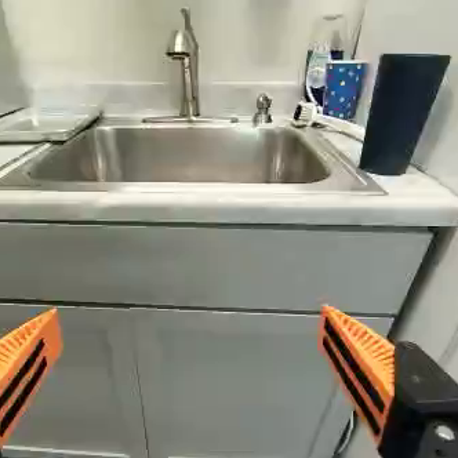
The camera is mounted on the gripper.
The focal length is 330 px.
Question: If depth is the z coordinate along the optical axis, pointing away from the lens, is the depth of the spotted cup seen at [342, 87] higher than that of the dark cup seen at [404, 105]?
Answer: Yes

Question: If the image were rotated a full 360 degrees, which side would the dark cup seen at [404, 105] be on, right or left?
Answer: Right

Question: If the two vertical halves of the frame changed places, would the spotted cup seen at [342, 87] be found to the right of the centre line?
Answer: No

